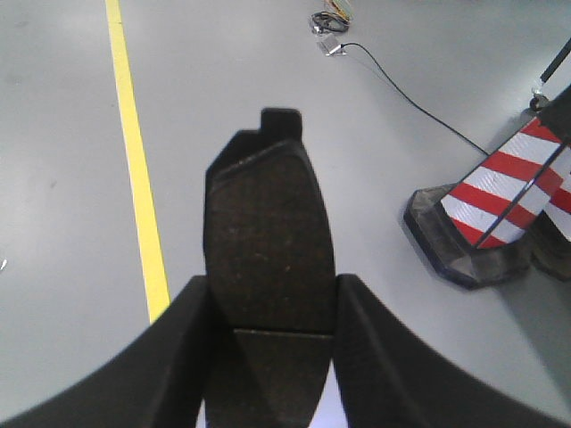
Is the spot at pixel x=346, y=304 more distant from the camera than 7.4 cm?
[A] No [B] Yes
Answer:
[B] Yes
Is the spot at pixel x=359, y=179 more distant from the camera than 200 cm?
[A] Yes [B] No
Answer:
[B] No
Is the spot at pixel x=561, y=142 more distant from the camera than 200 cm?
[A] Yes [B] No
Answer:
[B] No
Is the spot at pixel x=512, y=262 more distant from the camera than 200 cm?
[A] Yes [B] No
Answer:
[B] No
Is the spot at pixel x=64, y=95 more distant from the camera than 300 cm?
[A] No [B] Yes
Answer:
[A] No
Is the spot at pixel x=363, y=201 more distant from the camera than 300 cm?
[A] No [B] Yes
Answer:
[A] No
